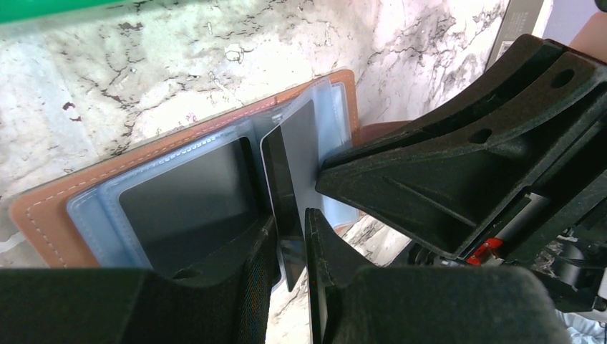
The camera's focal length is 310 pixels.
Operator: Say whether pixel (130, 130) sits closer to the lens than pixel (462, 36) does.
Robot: yep
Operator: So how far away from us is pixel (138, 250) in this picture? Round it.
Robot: 4 inches or so.
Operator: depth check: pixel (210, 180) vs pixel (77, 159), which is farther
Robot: It would be pixel (210, 180).
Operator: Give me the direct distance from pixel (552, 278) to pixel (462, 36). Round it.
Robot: Close to 10 inches.
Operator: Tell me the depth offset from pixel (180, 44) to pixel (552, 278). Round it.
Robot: Looks like 7 inches.
